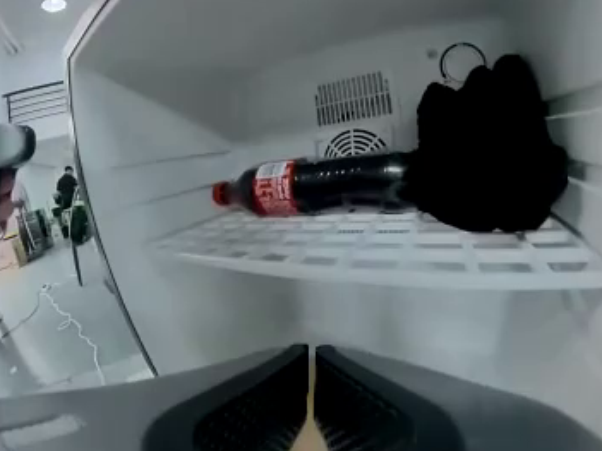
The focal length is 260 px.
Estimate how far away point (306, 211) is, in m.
0.256
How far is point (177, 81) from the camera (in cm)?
25.6
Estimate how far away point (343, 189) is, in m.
0.235
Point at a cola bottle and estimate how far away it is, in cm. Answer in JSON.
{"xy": [313, 184], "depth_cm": 24.3}
